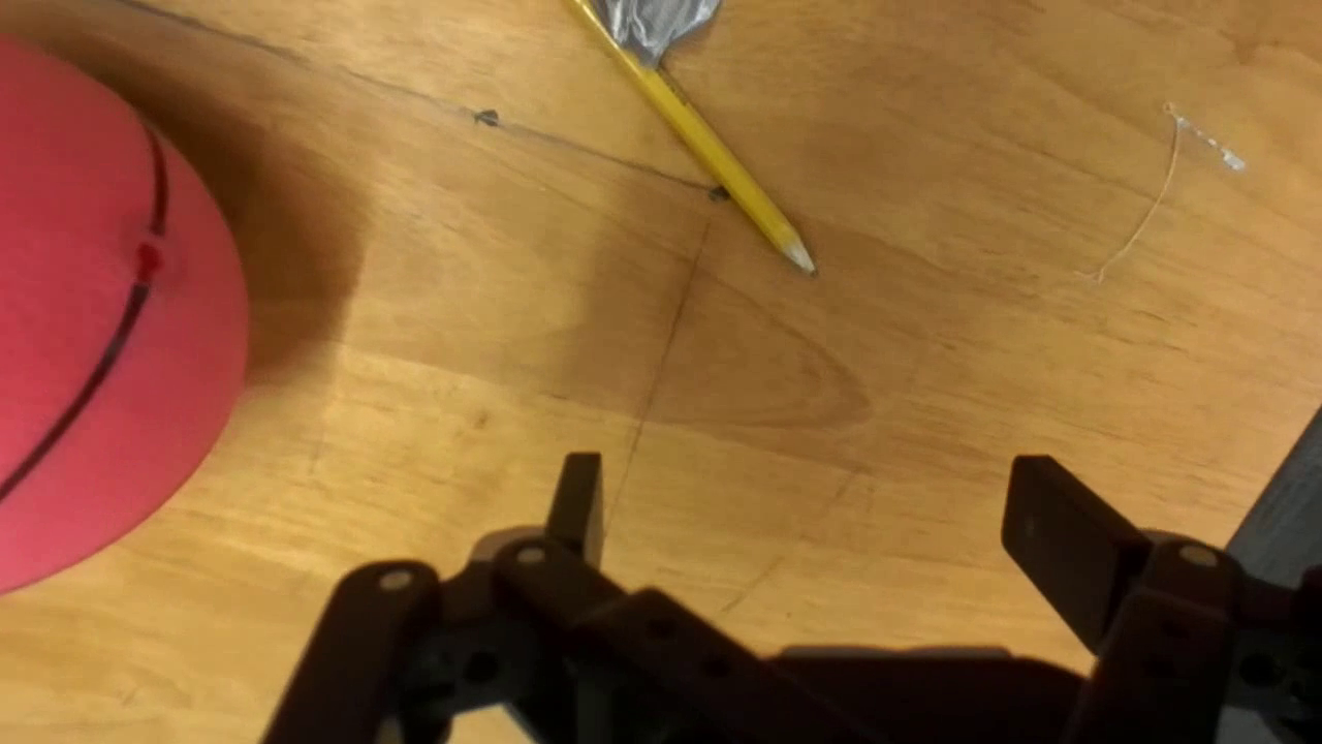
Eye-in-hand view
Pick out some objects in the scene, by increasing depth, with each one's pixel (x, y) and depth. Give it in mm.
red ball: [123, 317]; 138 mm
thin wire: [149, 257]; 143 mm

